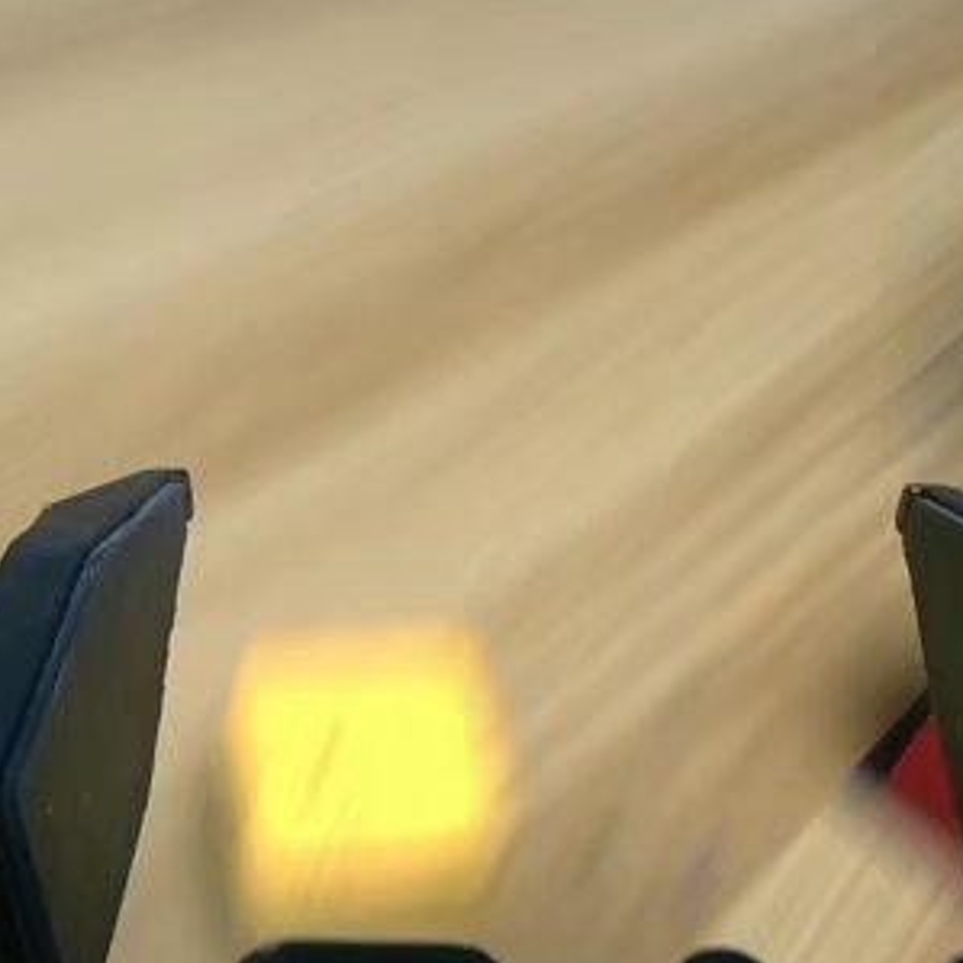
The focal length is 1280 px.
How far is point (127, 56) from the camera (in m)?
0.42
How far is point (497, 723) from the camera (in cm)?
24.9
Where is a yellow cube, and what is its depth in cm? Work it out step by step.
Pixel: (368, 755)
Opposite edges: (231, 789), (508, 769)
Apparent size = sqrt((508 - 231)^2 + (789 - 769)^2) = 278 px
Real size: about 4.2 cm
Depth = focal length * real size / apparent size = 1280 * 4.2 / 278 = 19.3 cm
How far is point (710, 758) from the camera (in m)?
0.25
